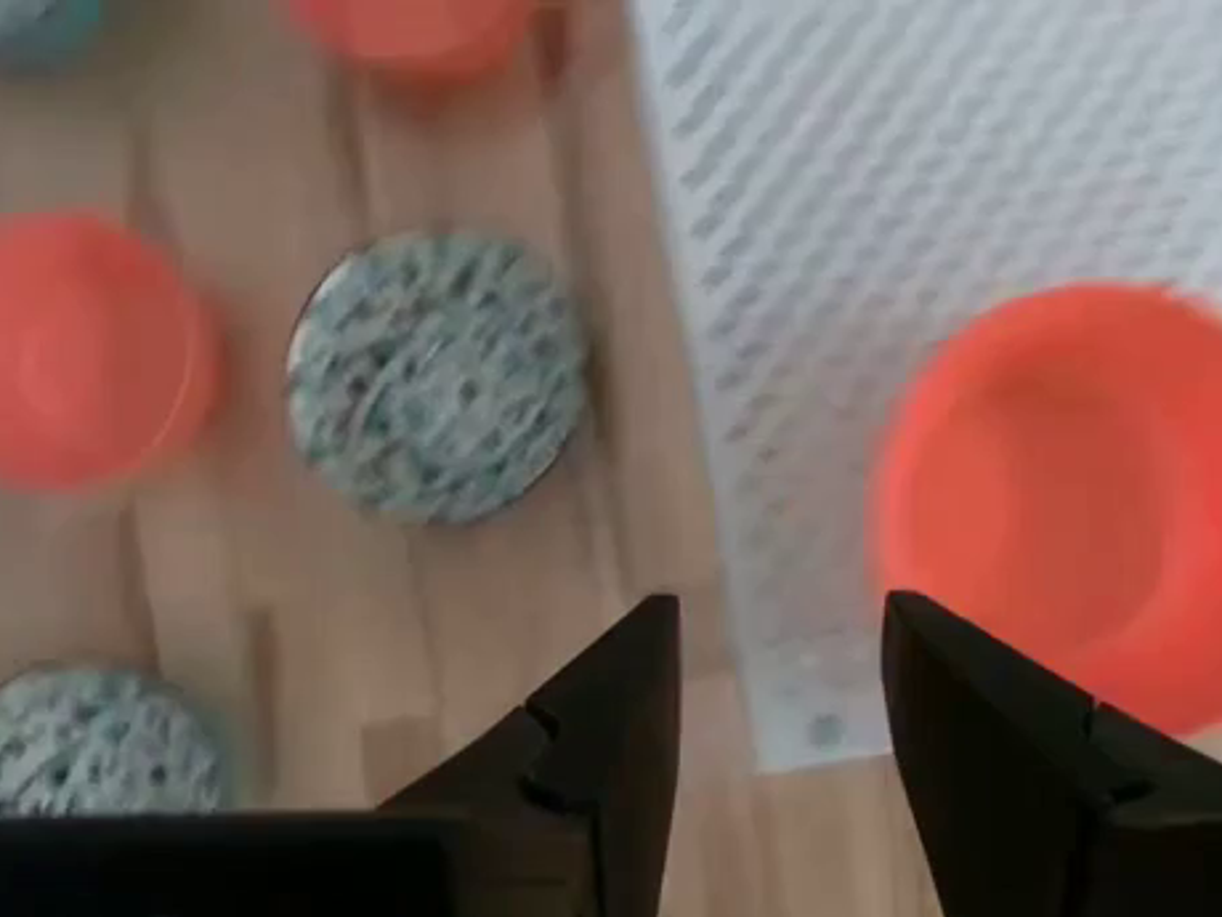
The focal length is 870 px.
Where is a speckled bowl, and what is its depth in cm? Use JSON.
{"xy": [436, 400], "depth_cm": 39.7}
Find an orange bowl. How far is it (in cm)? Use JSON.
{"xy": [1103, 509], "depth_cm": 25.5}
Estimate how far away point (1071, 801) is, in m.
0.06
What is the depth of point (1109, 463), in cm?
25.5
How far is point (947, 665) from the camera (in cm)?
8.2
